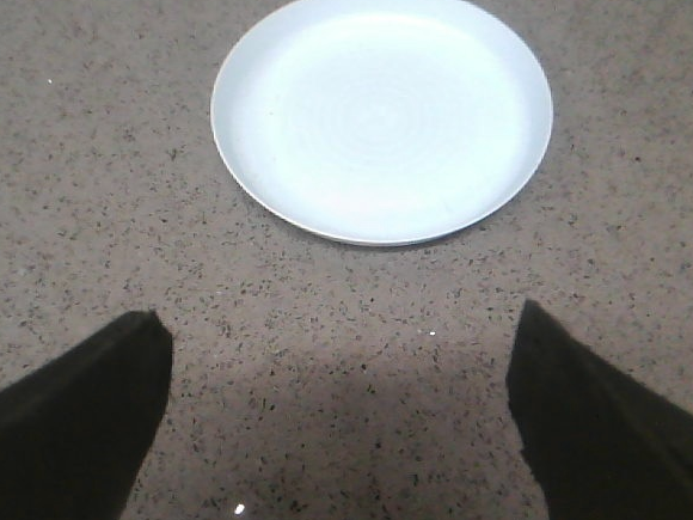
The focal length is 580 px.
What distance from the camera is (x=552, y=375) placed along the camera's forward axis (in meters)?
0.10

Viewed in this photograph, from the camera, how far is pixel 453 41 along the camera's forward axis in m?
0.35

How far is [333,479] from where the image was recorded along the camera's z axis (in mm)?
246

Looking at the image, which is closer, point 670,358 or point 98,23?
point 670,358

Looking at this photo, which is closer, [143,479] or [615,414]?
[615,414]

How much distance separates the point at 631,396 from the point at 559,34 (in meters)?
0.34

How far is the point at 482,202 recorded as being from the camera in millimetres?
296

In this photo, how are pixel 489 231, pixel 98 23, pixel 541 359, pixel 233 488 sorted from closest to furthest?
pixel 541 359 < pixel 233 488 < pixel 489 231 < pixel 98 23

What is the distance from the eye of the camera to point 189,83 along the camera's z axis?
35.2cm

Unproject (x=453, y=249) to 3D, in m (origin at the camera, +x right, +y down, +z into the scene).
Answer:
(0.054, -0.005, 0.294)

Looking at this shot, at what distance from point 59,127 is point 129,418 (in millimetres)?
293

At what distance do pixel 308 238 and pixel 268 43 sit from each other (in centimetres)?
13.2

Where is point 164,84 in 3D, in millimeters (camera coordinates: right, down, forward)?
(-111, -107, 351)

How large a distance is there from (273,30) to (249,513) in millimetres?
263

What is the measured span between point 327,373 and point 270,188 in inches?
3.99

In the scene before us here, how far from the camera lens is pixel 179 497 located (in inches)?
9.63

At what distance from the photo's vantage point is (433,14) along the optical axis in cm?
35.7

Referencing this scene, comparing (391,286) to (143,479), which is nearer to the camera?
(143,479)

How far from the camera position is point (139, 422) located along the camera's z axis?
0.324 ft

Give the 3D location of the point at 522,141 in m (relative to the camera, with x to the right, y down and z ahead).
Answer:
(0.094, -0.063, 0.312)

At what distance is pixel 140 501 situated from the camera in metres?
0.24

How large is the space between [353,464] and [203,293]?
106 millimetres

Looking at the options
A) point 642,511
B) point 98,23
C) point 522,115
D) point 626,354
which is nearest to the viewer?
point 642,511
